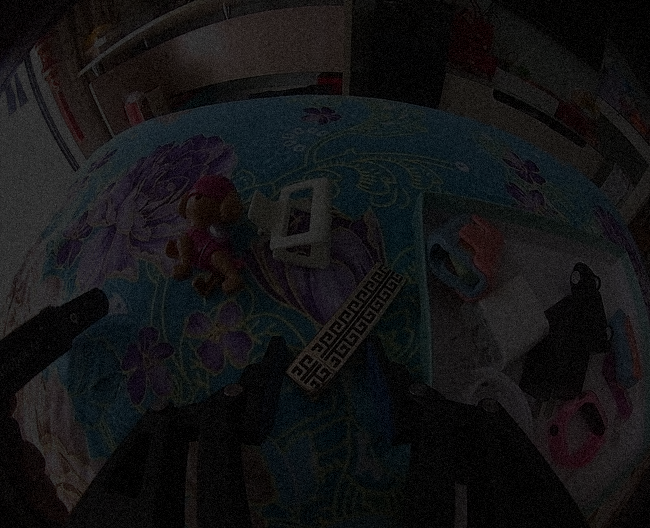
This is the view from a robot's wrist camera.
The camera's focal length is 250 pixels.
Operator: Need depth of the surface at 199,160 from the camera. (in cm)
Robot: 21.0 centimetres.
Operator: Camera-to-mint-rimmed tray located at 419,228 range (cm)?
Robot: 12.9 centimetres.
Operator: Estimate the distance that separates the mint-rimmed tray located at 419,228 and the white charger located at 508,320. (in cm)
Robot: 7.0 centimetres.
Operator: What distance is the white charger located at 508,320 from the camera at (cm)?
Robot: 9.9 centimetres.
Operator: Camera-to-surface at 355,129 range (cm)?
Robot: 21.7 centimetres.
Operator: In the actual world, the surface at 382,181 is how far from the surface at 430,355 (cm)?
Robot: 14.3 centimetres.
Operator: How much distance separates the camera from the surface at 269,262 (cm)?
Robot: 15.2 centimetres.
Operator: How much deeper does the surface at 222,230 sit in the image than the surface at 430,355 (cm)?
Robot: 4.1 centimetres.
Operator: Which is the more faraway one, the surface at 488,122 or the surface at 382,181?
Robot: The surface at 488,122.
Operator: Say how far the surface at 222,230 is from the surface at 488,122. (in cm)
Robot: 138.1 centimetres.
